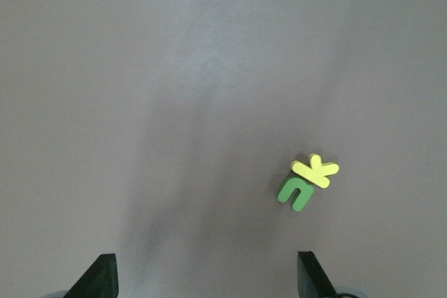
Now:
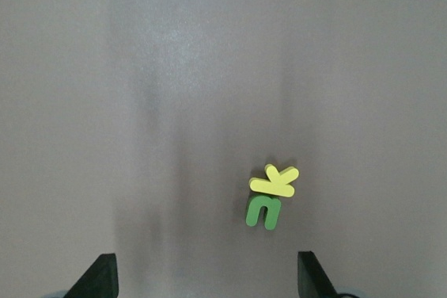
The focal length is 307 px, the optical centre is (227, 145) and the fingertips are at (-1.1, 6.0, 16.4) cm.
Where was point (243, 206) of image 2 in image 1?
[279, 183]
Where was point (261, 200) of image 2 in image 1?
[297, 182]
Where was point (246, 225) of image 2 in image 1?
[276, 200]
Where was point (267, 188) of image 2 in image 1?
[305, 173]
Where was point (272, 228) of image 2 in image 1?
[299, 210]
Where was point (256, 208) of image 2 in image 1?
[290, 188]
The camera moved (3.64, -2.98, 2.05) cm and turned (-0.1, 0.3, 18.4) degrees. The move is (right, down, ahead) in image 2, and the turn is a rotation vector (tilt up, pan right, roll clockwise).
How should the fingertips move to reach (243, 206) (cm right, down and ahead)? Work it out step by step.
Same point in image 1: (279, 183)
Lens distortion: small
Corrected for the turn = (279, 183) rotated by (0.1, -0.3, -18.4) degrees = (287, 164)
Disparity in x = 287 - 243 = 44 px
Pixels from centre = 287 - 227 = 60 px
Depth = (focal length × move right - pixels from centre × move ahead) / disparity = (307 × 3.64 - 60 × 2.05) / 44 = (1117.48 - 123) / 44 = 994.48 / 44 = 22.6 cm
Right of the camera = (x - centre x) × depth / focal length = (243 - 227) × 22.6 / 307 = 1.2 cm
Down from the camera = (y - centre y) × depth / focal length = (206 - 145) × 22.6 / 307 = 4.5 cm
Offset = (right, down, depth) - fingertips = (1.2, 4.5, 22.6) - (-1.1, 6.0, 16.4) = (2.3, -1.5, 6.2) cm
Between the fingers? no
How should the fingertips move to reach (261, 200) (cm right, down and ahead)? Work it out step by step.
Same point in image 1: (297, 182)
Lens distortion: small
Corrected for the turn = (297, 182) rotated by (0.1, -0.3, -18.4) degrees = (303, 158)
Disparity in x = 303 - 261 = 42 px
Pixels from centre = 303 - 227 = 76 px
Depth = (focal length × move right - pixels from centre × move ahead) / disparity = (307 × 3.64 - 76 × 2.05) / 42 = (1117.48 - 155.8) / 42 = 961.68 / 42 = 22.9 cm
Right of the camera = (x - centre x) × depth / focal length = (261 - 227) × 22.9 / 307 = 2.5 cm
Down from the camera = (y - centre y) × depth / focal length = (200 - 145) × 22.9 / 307 = 4.1 cm
Offset = (right, down, depth) - fingertips = (2.5, 4.1, 22.9) - (-1.1, 6.0, 16.4) = (3.6, -1.9, 6.5) cm
Between the fingers? no
